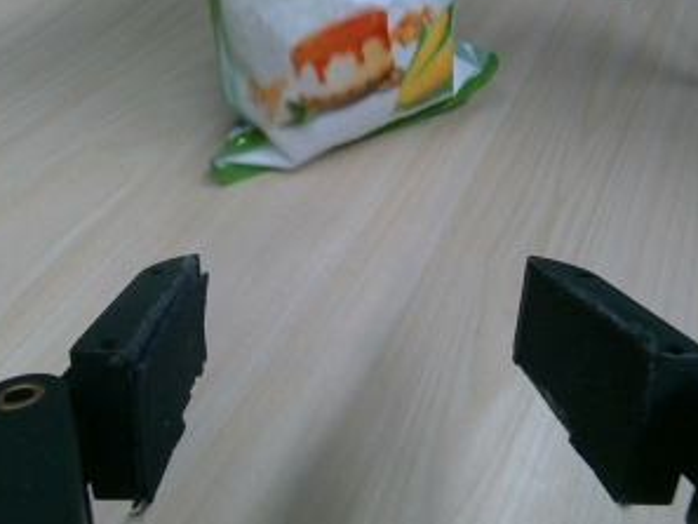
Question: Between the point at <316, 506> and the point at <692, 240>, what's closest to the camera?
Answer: point at <316, 506>

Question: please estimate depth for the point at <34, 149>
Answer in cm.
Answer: 21.1

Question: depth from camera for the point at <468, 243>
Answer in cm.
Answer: 21.0

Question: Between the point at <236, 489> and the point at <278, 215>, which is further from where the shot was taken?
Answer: point at <278, 215>

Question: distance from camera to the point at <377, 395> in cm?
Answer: 16.9

